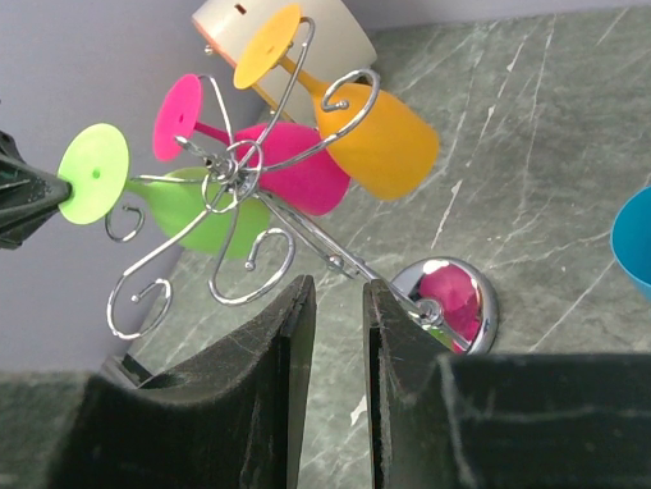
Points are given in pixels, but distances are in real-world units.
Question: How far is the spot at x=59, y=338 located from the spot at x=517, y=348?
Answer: 74.7 cm

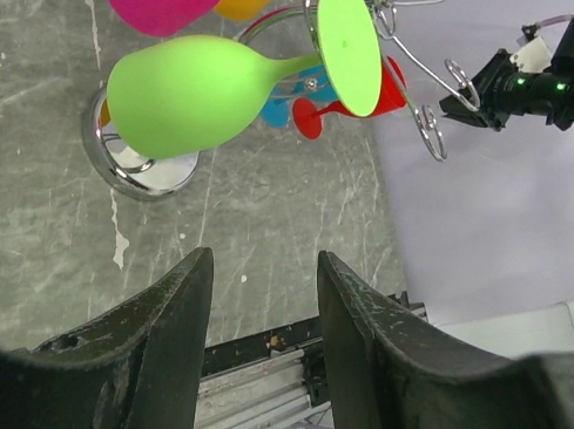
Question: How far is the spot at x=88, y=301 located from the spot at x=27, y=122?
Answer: 18.6 cm

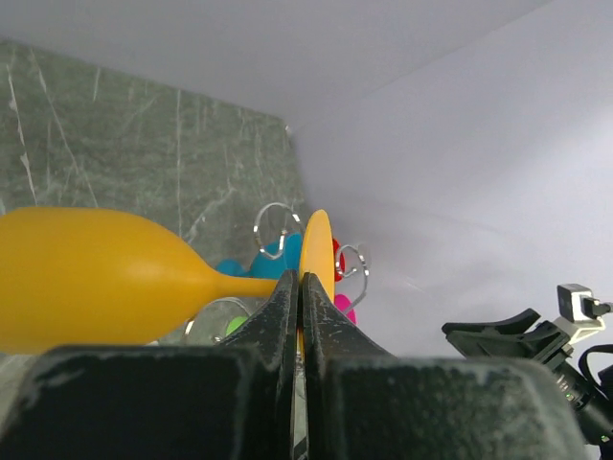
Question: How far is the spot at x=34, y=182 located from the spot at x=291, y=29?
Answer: 43.2 cm

